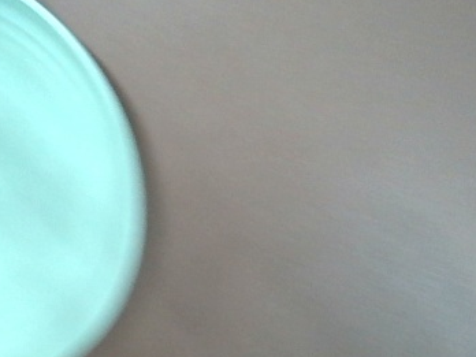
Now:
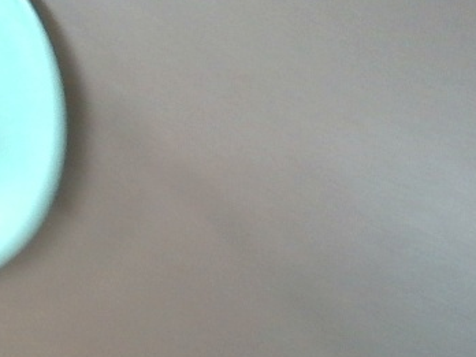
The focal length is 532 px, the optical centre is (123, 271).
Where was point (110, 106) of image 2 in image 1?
[185, 218]
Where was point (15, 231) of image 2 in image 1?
[62, 347]
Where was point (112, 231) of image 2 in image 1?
[167, 348]
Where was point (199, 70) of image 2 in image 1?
[293, 194]
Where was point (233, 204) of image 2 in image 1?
[307, 336]
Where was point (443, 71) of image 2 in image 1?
out of view
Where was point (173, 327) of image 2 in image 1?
out of view
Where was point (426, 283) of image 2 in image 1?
out of view
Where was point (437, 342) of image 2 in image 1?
out of view
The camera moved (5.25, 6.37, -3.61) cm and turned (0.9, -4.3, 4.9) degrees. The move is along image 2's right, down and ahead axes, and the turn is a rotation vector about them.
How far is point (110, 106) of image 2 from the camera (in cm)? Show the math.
Same point in image 1: (185, 218)
Lens distortion: small
With the camera's turn undone = (185, 218) rotated by (-0.9, 4.3, -4.9) degrees = (221, 219)
Disparity in y = 219 - 106 = 113 px
Pixels from centre = 219 - 271 = -52 px
Depth = (focal length * move down - pixels from centre * move ahead) / disparity = (532 * 6.37 - (-52) * (-3.61)) / 113 = (3388.84 - 187.72) / 113 = 3201.12 / 113 = 28.3 cm
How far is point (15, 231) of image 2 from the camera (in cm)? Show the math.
Same point in image 1: (62, 347)
Lens distortion: small
With the camera's turn undone = (62, 347) rotated by (-0.9, 4.3, -4.9) degrees = (109, 358)
Disparity in y = 358 - 231 = 127 px
Pixels from centre = 358 - 271 = 87 px
Depth = (focal length * move down - pixels from centre * move ahead) / disparity = (532 * 6.37 - 87 * (-3.61)) / 127 = (3388.84 - (-314.07)) / 127 = 3702.91 / 127 = 29.2 cm
